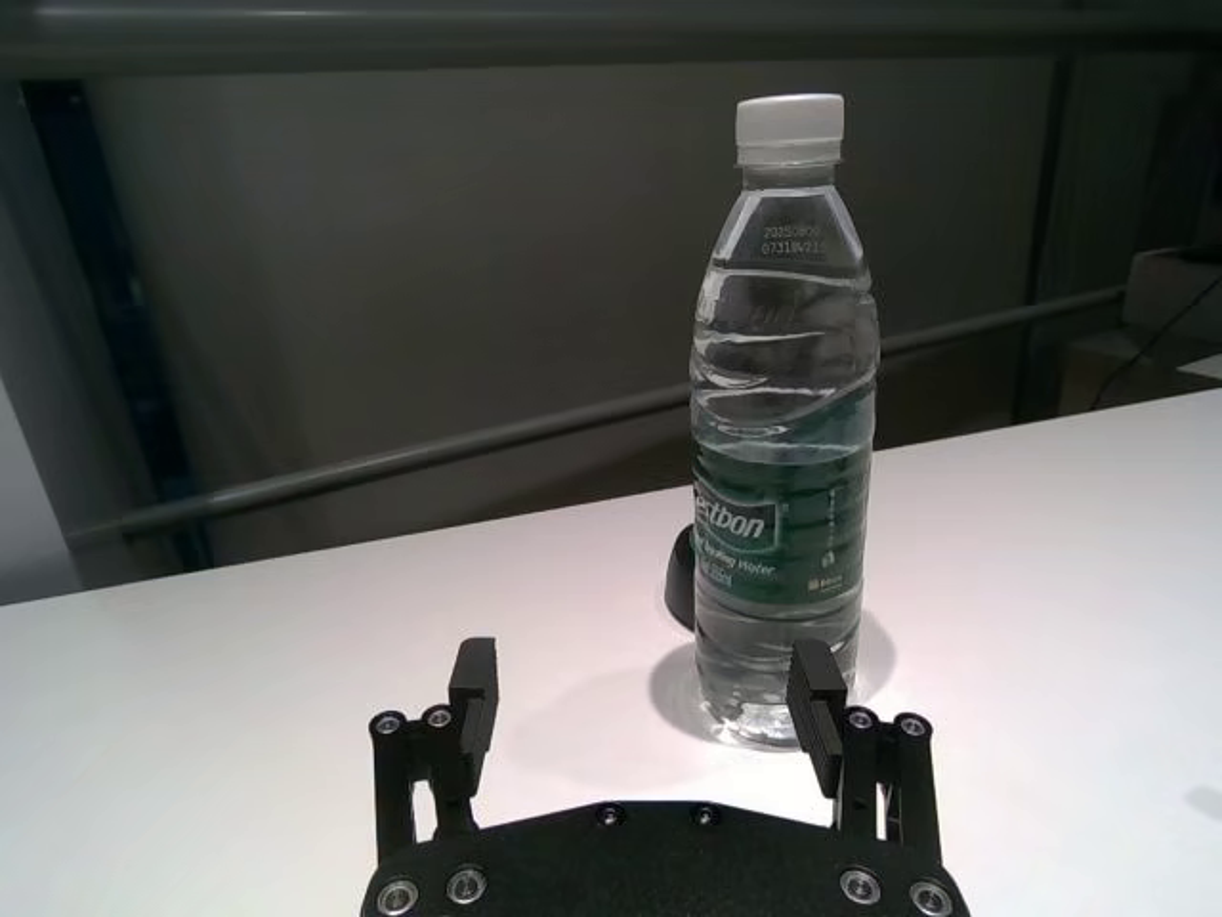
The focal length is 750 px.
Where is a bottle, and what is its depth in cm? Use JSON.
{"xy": [787, 319], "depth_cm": 22.6}
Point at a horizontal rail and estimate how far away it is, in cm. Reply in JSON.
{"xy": [48, 37], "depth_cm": 46.6}
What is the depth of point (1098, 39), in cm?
93.5
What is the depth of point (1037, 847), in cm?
23.8
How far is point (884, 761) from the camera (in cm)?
13.7
